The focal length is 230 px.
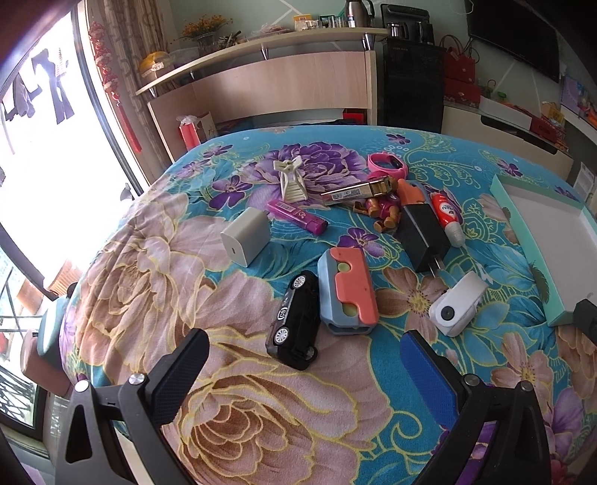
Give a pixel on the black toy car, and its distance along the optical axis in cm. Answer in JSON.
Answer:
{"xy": [294, 320], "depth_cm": 14.9}

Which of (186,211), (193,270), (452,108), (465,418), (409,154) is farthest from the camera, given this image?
(452,108)

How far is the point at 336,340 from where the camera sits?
162 mm

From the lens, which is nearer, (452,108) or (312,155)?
(312,155)

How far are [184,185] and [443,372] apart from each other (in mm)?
412

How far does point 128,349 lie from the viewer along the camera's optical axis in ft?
0.563

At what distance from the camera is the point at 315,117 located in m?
1.410

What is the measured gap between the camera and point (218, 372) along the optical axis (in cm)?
15.6

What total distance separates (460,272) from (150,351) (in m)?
0.307

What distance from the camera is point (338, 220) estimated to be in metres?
0.243

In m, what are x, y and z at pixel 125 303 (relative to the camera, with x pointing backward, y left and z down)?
(-0.206, 0.206, 0.047)

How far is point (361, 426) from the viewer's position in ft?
0.395

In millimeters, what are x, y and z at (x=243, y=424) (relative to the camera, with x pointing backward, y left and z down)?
(-130, 42, 115)

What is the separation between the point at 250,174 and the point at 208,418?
1.047 feet

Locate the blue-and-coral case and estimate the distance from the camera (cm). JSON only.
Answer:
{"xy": [346, 291], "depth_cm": 16.3}

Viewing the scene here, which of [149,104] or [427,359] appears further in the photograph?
[149,104]

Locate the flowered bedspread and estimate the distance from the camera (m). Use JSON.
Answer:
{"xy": [148, 268], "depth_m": 0.234}

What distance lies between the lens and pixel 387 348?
0.500 feet

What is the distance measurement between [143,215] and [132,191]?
4.796ft

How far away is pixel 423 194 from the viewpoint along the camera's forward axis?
0.234 meters
